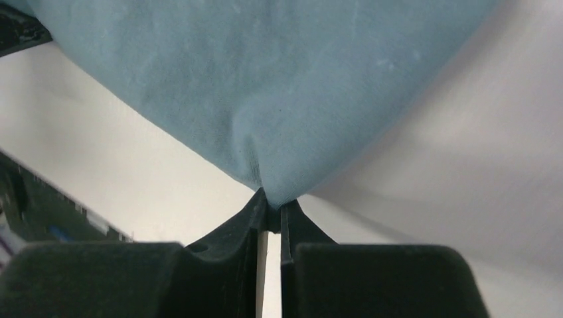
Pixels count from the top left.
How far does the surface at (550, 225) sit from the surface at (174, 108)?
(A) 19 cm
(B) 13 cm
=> A
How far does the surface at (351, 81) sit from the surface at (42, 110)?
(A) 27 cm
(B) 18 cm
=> A
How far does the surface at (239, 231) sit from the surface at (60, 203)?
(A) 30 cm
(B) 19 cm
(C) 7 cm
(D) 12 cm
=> A
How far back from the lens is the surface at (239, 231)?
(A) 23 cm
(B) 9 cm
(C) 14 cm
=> B
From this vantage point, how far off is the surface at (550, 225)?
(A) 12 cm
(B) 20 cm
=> A
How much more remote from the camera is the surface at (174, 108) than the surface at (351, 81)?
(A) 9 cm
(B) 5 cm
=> B
